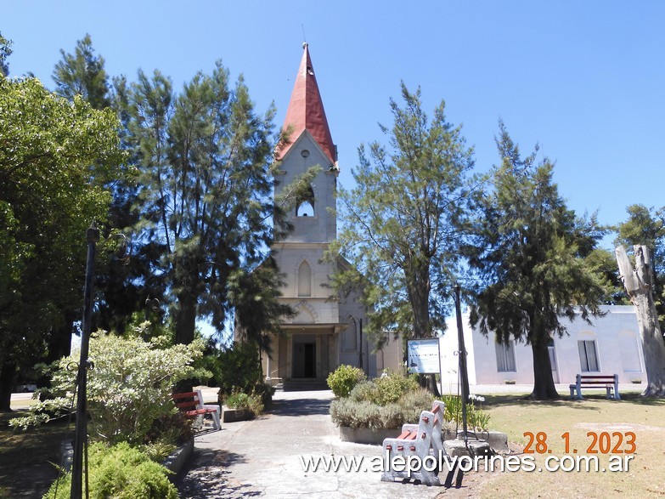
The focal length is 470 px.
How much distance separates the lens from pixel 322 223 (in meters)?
28.2

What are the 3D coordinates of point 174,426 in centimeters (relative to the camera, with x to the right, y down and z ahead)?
(-297, 332, 874)

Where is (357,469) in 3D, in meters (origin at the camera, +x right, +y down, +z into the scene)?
(0.41, 3.62, 7.66)

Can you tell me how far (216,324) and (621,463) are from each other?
43.7ft

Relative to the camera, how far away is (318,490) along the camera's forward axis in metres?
6.43

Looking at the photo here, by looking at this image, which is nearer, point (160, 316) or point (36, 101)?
point (36, 101)

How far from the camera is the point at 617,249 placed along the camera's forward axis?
21297 mm

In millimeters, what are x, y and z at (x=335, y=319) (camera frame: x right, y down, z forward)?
(194, 3968, 26516)

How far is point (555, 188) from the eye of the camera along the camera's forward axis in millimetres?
19688

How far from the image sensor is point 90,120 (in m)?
10.9

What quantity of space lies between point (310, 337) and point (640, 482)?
23.3 m

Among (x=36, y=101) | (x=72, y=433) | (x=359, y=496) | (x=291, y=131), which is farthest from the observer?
(x=291, y=131)

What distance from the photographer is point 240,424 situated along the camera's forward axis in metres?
13.3

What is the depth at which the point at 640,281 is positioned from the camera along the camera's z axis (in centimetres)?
2081

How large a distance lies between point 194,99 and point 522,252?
14803mm

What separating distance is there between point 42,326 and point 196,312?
243 inches

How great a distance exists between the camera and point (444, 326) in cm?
1902

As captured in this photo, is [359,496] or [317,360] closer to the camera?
[359,496]

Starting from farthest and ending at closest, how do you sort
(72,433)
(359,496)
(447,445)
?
(72,433)
(447,445)
(359,496)

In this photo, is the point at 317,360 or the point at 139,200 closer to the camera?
the point at 139,200

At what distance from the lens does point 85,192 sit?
1121cm

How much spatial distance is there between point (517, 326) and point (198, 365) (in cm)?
1354

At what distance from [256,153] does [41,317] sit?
1078cm
